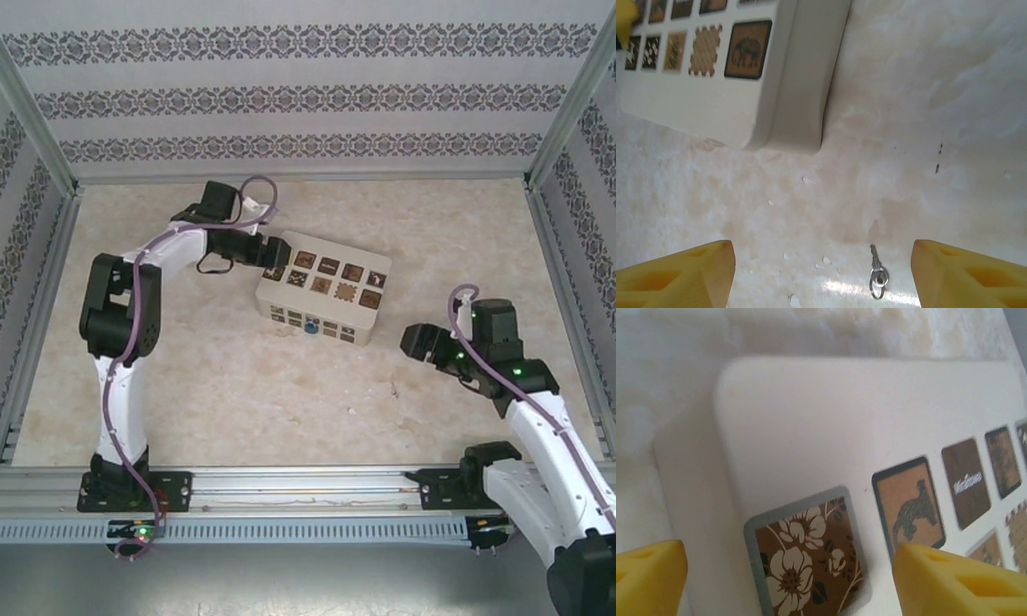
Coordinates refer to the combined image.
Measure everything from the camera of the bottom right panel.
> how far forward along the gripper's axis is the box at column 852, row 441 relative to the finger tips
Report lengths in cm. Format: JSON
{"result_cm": 2.2}
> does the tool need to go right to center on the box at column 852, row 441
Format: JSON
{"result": true}
